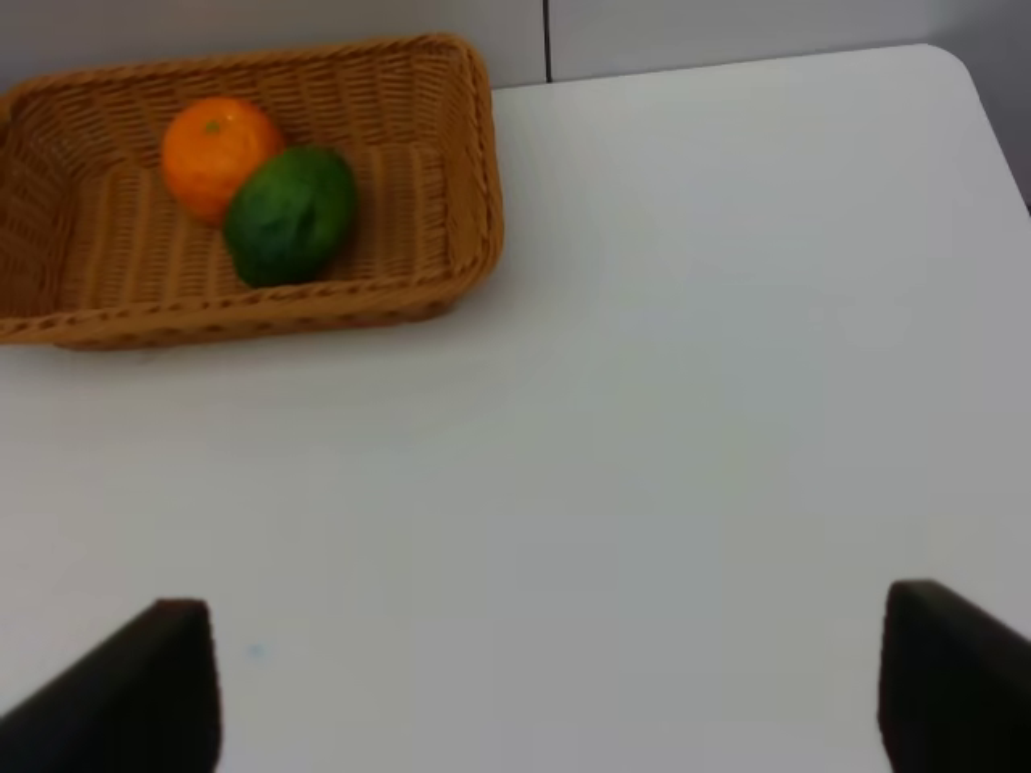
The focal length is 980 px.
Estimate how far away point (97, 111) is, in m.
0.621
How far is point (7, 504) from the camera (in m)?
0.528
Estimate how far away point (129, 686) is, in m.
0.096
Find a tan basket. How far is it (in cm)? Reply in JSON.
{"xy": [108, 266], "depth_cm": 60.4}
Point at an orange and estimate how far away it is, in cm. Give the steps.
Location: (216, 144)
Edge pixels: (175, 195), (253, 105)
Size in the image = √((253 - 175)² + (195 - 105)²) = 119 px
Physical size ≈ 7.1 cm
Distance = focal length · physical size / size in the image = 980 · 7.1 / 119 = 58.5 cm
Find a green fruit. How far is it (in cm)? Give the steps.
Location: (287, 221)
Edge pixels: (239, 274), (344, 161)
Size in the image = √((344 - 239)² + (274 - 161)²) = 154 px
Physical size ≈ 8.7 cm
Distance = focal length · physical size / size in the image = 980 · 8.7 / 154 = 55.4 cm
